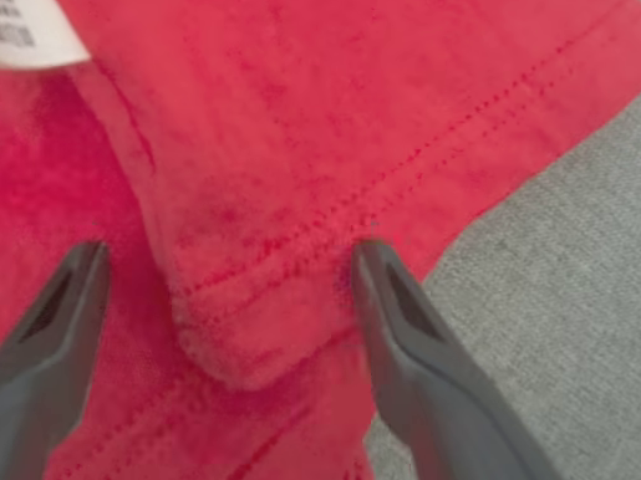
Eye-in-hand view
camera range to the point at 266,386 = 11.5 cm
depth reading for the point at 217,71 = 10.7 cm
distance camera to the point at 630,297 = 14.3 cm
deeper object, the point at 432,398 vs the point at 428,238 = The point at 428,238
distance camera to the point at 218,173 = 10.3 cm
